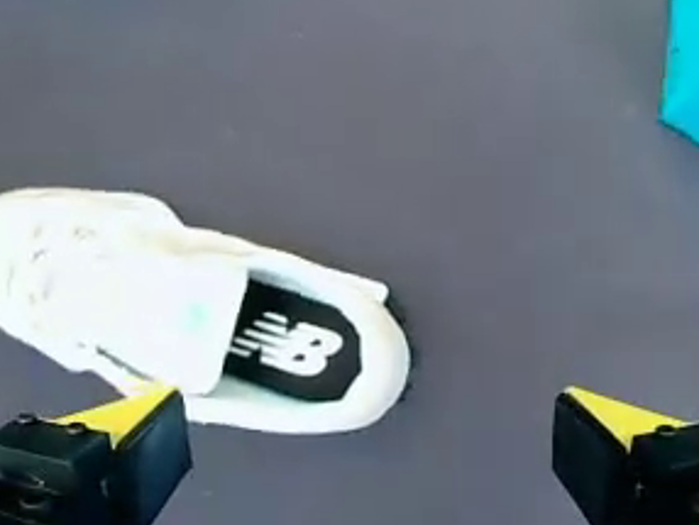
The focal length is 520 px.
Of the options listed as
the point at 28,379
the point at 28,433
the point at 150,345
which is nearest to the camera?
the point at 28,433

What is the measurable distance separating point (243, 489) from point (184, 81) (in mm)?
277

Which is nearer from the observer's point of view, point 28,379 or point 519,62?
point 28,379

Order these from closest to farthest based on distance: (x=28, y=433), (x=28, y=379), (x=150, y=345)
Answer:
(x=28, y=433) < (x=150, y=345) < (x=28, y=379)

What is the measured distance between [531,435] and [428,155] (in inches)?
8.25

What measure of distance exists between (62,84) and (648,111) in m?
0.46

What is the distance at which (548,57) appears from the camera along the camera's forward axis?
0.35 metres

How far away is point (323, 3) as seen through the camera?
1.121ft

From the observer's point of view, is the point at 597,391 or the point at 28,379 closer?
the point at 28,379

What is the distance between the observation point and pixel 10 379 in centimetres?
30.1

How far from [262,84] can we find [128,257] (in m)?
0.16

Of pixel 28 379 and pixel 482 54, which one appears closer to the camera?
pixel 28 379

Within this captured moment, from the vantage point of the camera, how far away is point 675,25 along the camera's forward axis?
14.25 inches

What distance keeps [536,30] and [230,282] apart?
30.2 cm

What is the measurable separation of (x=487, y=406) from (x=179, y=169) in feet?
0.85

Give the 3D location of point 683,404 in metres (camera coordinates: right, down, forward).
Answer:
(0.268, 0.123, 0.345)

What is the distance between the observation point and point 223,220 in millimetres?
324

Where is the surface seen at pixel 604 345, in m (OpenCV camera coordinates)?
(0.185, 0.065, 0.342)

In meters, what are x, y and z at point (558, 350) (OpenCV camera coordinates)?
(0.145, 0.064, 0.338)

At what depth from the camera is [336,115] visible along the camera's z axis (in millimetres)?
336

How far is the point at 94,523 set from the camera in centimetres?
7.3

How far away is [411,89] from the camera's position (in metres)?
0.34

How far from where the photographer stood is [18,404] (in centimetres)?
30.0
